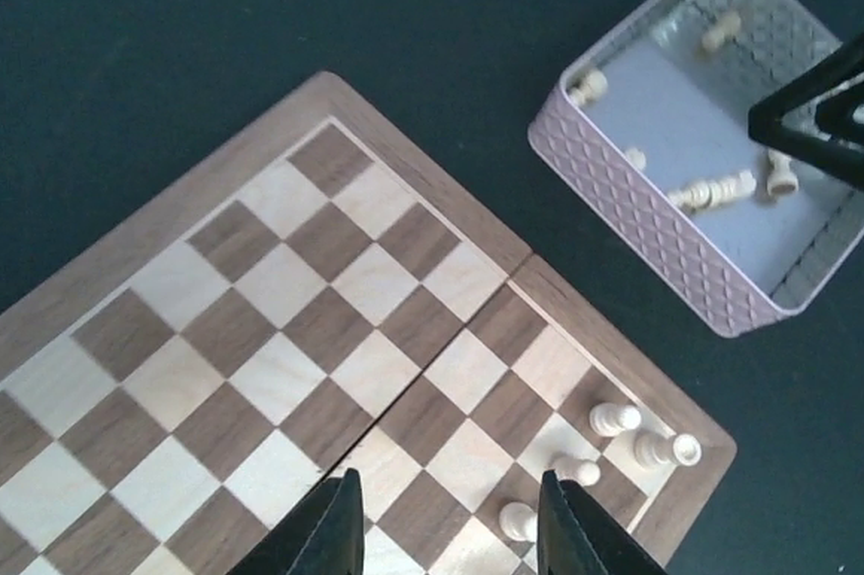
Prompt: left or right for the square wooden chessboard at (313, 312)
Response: Left!

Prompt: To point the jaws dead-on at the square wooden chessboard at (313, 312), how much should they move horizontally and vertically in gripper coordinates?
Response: It's 6.4 cm left and 4.5 cm down in the gripper's frame.

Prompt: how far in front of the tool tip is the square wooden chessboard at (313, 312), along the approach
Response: 16.5 cm in the pointing direction.

